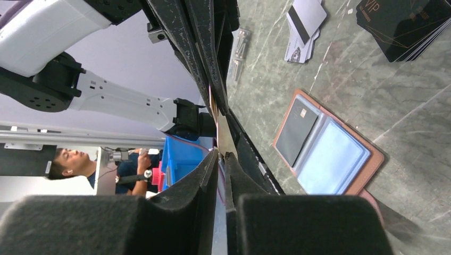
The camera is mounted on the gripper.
From the camera's point of view, which way should the gripper move to reach the black card at pixel (302, 118), left or right? right
Which side of the salmon-tan folding card holder at pixel (375, 160) do I nudge, left or right, so it ends up closer to the middle of the image? right
